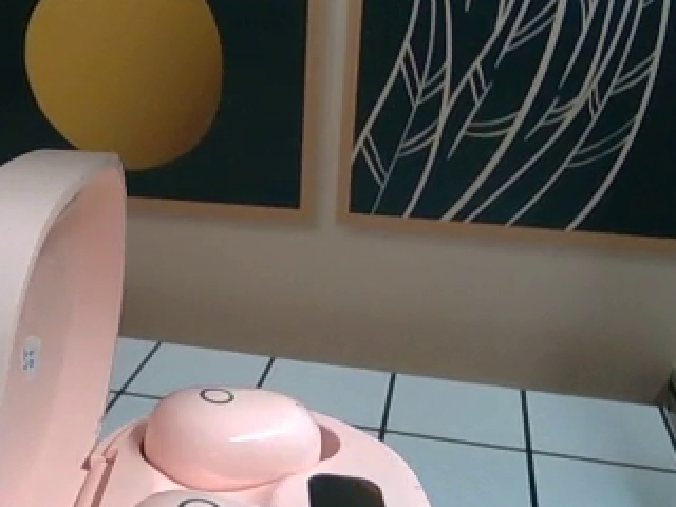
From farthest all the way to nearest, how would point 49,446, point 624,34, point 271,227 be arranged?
1. point 271,227
2. point 624,34
3. point 49,446

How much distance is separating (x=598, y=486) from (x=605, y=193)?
0.793 feet

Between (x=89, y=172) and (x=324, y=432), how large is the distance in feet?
0.154

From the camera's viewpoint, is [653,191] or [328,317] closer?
[653,191]

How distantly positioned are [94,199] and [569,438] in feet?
1.858

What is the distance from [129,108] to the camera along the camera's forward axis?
2.344 feet

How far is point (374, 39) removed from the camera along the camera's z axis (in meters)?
0.674

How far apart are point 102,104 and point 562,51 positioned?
372 mm

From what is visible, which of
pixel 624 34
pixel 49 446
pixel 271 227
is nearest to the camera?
pixel 49 446

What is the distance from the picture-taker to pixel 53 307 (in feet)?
0.298

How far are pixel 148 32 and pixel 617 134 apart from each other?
378mm

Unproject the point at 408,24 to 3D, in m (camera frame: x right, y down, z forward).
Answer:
(0.052, -0.173, 0.667)

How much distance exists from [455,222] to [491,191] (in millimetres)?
38

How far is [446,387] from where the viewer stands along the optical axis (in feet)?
2.185

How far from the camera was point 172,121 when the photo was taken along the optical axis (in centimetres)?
71.3

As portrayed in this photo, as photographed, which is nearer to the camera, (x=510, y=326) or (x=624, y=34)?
(x=624, y=34)

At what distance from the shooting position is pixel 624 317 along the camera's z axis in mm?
716

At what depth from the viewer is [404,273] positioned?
0.729 meters

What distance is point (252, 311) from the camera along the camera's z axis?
0.757m

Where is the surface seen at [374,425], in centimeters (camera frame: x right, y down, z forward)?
(2.6, 12.5, 60.5)

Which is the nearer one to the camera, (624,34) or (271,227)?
(624,34)

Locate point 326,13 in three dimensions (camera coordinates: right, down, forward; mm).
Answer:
(-11, -185, 672)

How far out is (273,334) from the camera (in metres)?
0.760
